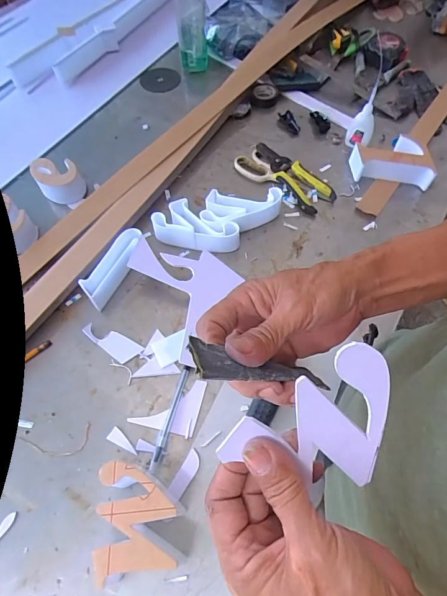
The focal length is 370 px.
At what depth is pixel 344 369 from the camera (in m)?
0.209

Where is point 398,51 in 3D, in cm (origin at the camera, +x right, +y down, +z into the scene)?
(38.7, -54.3, 80.7)

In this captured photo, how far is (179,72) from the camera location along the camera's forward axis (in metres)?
0.819

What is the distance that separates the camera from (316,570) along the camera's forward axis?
175mm

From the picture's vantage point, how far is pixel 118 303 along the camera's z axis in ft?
1.788

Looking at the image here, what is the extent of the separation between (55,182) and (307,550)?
0.609m

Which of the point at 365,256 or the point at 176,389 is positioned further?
the point at 176,389

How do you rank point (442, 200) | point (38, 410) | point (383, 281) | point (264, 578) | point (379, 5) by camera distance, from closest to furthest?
point (264, 578), point (383, 281), point (38, 410), point (442, 200), point (379, 5)

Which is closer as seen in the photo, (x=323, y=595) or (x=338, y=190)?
(x=323, y=595)

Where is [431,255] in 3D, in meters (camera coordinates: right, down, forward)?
(0.170, -0.035, 0.299)

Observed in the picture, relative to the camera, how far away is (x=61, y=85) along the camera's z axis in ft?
2.619

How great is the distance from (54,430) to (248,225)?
40.1 cm

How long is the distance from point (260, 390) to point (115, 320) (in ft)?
1.102

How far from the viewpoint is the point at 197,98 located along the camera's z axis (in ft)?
2.646

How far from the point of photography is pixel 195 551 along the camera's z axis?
1.273ft

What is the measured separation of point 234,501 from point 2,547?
0.338 metres

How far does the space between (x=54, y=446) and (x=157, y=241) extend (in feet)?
1.091

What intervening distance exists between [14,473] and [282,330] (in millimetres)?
388

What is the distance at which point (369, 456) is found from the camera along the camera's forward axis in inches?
8.83

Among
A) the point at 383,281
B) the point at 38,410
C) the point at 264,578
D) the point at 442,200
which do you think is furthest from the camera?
the point at 442,200

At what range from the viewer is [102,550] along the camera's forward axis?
0.361 meters

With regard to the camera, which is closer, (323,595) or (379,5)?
(323,595)

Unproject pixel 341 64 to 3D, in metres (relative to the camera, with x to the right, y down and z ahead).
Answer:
(0.267, -0.528, 0.826)
